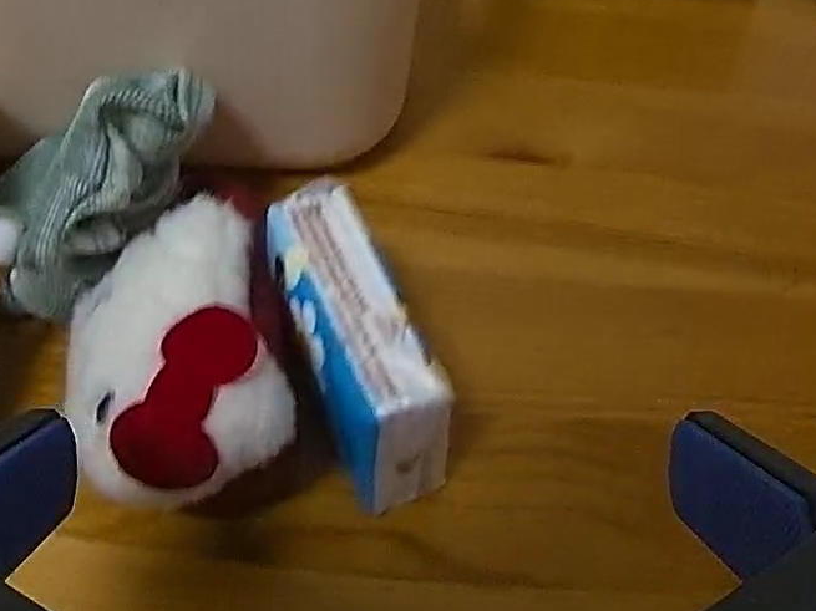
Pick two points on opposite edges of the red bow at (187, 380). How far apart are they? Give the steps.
Actual size ~ 3.9 cm
Edge pixels: (149, 485), (215, 305)
Size in pixels = sqrt((215 - 149)**2 + (485 - 305)**2) = 192 px
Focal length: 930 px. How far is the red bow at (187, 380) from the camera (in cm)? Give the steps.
Depth = focal length * actual size / size in pixels = 930 * 3.9 / 192 = 18.9 cm
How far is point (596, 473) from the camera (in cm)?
22.7
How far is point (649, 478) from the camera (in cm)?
22.7
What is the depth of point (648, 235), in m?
0.288
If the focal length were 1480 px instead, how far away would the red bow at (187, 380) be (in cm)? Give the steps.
Depth = focal length * actual size / size in pixels = 1480 * 3.9 / 192 = 30.1 cm
